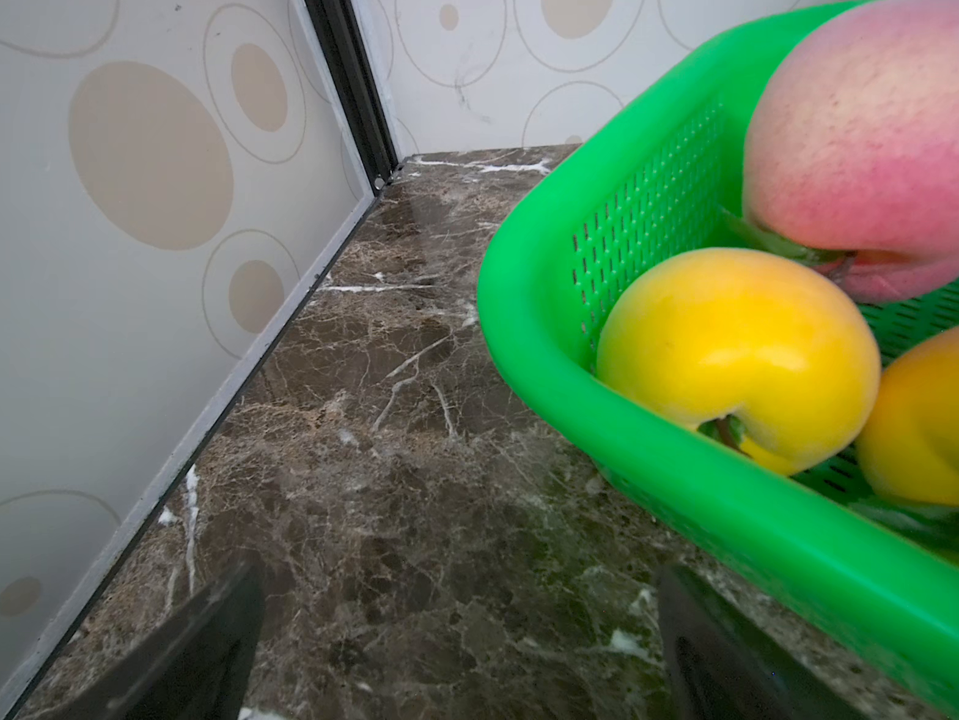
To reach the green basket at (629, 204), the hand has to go right.
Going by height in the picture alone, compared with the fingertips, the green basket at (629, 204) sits higher.
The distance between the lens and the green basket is 6.8 in.
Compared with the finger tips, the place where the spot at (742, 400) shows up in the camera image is higher.
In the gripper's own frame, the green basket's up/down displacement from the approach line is 2.4 in up.
